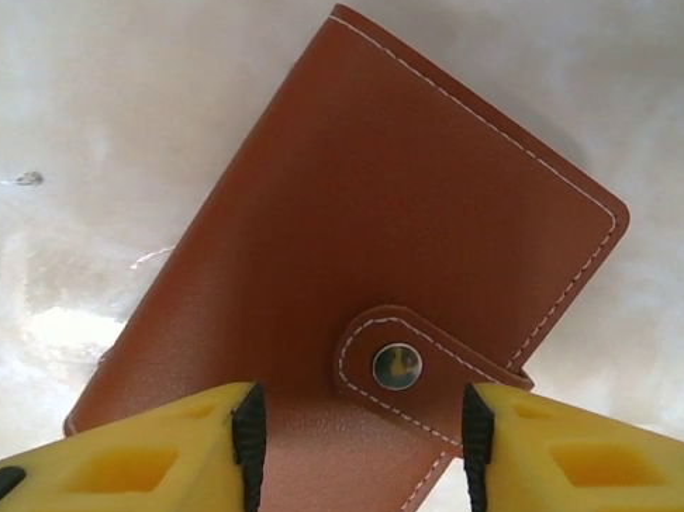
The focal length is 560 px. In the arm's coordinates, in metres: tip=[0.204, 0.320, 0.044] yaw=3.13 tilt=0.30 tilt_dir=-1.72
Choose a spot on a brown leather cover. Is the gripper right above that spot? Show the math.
Brown leather cover: at (384, 211)
Going straight down, the gripper lands at: (361, 370)
Error right in the image ≈ 0.005 m
Error up in the image ≈ 0.031 m
Image right, in the arm's axes = (cos(yaw), sin(yaw)) = (cos(3.13), sin(3.13)) = (-1.000, 0.012)
Image up, in the arm's axes = (-sin(yaw), cos(yaw)) = (-0.012, -1.000)
Move = error right * image right + error up * image up = 0.005 * (-1.000, 0.012) + 0.031 * (-0.012, -1.000) = (-0.005, -0.031) m
Goal = tip + move = (0.204, 0.320) + (-0.005, -0.031) = (0.199, 0.289) m
Length of the move = sqrt((-0.005)^2 + (-0.031)^2) = 0.031 m
Lined up (within 0.02 m)? 0.031 >= 0.02, so no
